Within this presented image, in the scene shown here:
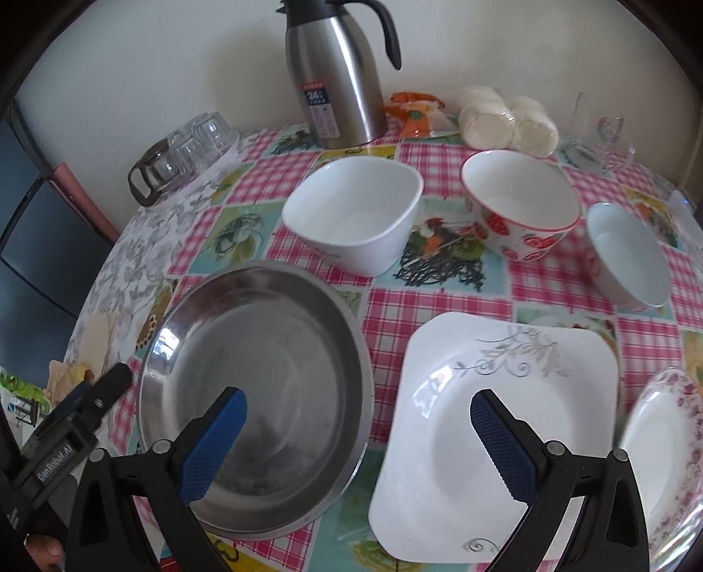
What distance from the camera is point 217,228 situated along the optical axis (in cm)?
32.8

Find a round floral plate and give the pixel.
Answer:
[663, 448]

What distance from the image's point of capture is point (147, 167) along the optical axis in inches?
14.91

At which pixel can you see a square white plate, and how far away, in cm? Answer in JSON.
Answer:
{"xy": [534, 400], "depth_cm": 15.6}

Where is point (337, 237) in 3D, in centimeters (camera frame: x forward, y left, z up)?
(26.6, 1.9, 7.3)

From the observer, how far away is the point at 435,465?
0.502 feet

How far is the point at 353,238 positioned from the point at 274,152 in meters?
0.287

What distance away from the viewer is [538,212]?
205mm

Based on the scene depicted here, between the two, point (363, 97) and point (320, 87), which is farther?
point (363, 97)

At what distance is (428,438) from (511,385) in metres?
0.071

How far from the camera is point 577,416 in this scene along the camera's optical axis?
138 mm

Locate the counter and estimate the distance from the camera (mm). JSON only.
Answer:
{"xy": [439, 299], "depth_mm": 215}

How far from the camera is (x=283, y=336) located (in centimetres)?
22.8

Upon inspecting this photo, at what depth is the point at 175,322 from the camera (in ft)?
0.763

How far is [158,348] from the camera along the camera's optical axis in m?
0.220

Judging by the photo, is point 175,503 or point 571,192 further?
point 571,192

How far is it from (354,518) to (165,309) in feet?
1.017

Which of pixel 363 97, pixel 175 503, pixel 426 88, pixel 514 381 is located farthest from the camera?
pixel 426 88

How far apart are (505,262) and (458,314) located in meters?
0.093

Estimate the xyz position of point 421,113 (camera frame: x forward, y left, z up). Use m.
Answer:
(0.301, -0.092, 0.278)
